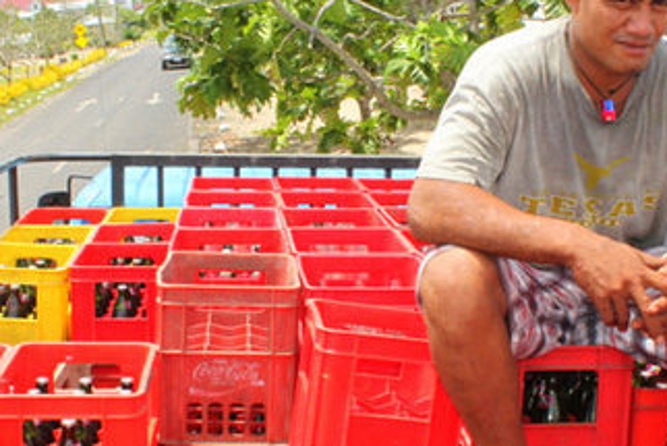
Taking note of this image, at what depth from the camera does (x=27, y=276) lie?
3.72 meters

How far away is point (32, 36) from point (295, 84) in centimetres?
5262

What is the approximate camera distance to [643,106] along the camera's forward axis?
2.81m

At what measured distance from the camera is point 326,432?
8.84 feet

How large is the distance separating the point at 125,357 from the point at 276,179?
2.22 meters

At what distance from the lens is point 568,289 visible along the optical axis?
8.67ft

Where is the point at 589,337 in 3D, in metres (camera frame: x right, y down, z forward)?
(0.67, 0.30, 2.63)

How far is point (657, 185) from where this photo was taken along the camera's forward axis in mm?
2845

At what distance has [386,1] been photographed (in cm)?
961

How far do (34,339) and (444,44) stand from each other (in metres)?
4.37

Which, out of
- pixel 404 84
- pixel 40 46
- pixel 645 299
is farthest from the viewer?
pixel 40 46

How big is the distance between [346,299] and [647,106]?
1087 mm

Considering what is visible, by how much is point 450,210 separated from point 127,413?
40.8 inches

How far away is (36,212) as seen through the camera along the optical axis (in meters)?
5.07

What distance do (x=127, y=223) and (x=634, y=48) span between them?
2804 mm

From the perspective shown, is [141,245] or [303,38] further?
[303,38]

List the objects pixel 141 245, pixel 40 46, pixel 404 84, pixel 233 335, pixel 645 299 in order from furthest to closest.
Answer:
pixel 40 46, pixel 404 84, pixel 141 245, pixel 233 335, pixel 645 299

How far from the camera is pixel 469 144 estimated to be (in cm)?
272

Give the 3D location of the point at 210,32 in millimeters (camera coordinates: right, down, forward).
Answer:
(-1052, -1625, 8570)

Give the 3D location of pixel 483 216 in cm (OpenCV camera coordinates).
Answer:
(38, -2, 257)

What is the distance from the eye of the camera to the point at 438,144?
277cm

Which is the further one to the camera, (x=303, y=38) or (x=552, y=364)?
(x=303, y=38)

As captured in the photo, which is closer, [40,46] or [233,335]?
[233,335]
